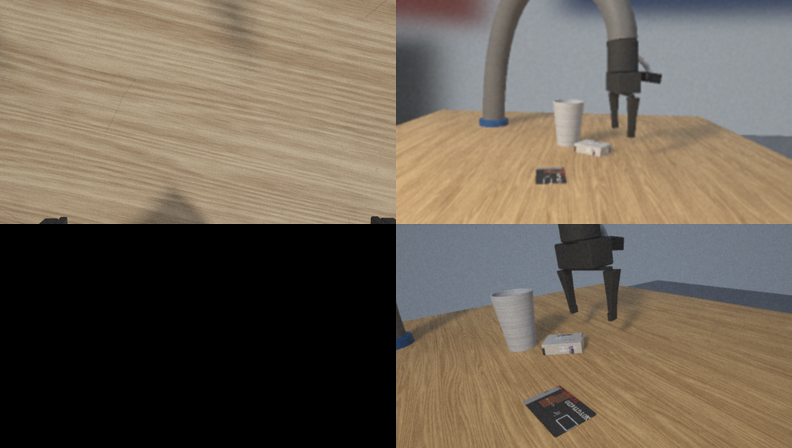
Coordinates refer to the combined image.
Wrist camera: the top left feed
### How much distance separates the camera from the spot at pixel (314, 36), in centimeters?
16 cm.

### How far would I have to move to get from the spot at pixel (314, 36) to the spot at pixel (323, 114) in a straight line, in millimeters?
35 mm.

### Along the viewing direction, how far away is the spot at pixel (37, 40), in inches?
6 in.

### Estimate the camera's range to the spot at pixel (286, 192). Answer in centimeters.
17 cm.

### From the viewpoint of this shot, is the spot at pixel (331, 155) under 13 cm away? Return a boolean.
False

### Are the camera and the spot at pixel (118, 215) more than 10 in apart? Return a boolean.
False

